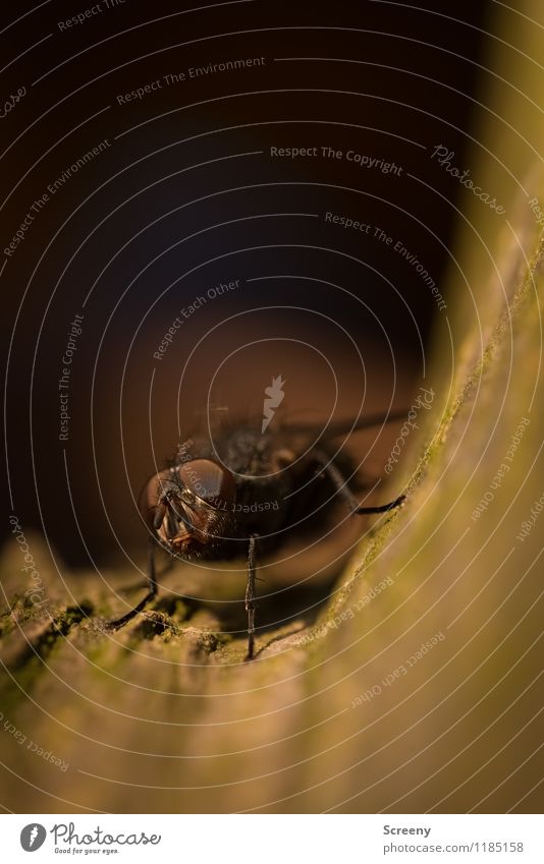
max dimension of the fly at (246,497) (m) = 0.010
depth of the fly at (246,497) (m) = 0.032
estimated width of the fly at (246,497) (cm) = 0.6
